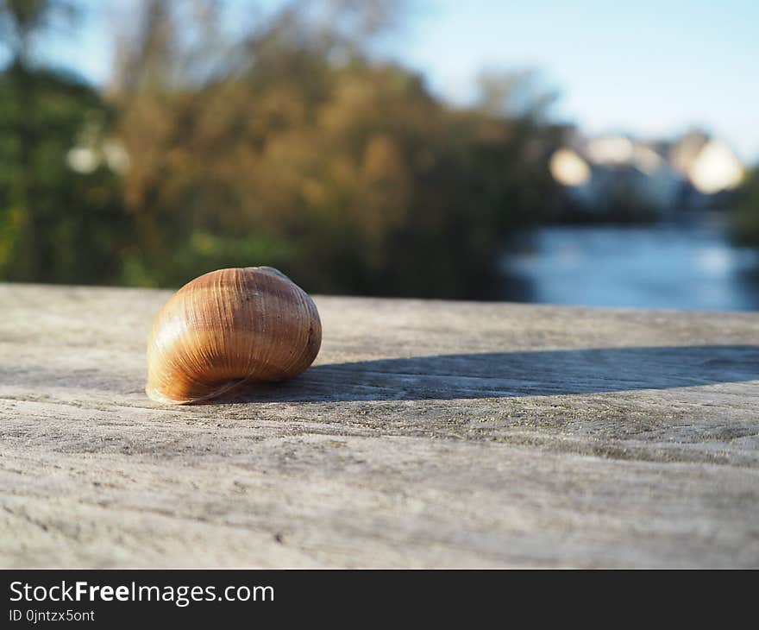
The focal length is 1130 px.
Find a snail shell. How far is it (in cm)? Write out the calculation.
Pixel: (231, 334)
Edges: (148, 365), (314, 305)
Size in the image = √((314 - 148)² + (365 - 305)²) = 177 px
Physical size ≈ 3.5 cm
Depth = focal length · physical size / size in the image = 1130 · 3.5 / 177 = 22.3 cm
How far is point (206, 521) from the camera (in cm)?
21.8
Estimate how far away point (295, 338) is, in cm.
22.5
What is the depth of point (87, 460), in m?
0.22
